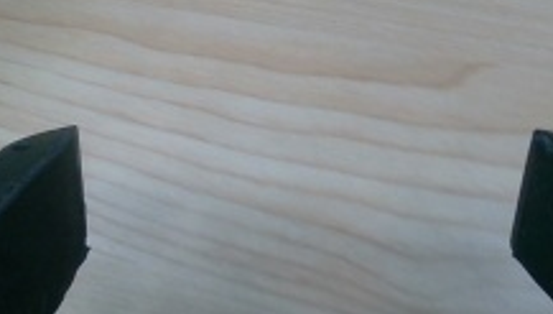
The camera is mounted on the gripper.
farther item, the spot at pixel (44, 116) vs the spot at pixel (182, 264): spot at pixel (44, 116)
the spot at pixel (373, 264) camera distance (metres): 0.126
the spot at pixel (454, 210) range from camera (metres): 0.134
Euclidean distance the spot at pixel (505, 228) to the spot at pixel (182, 264) (metres): 0.075
the spot at pixel (505, 228) camera range (metres): 0.131
range to the spot at pixel (513, 187) (metres): 0.138
estimated 3D distance, the spot at pixel (44, 116) to the spot at pixel (373, 264) (metres): 0.097
depth to the spot at pixel (421, 307) (metres): 0.120
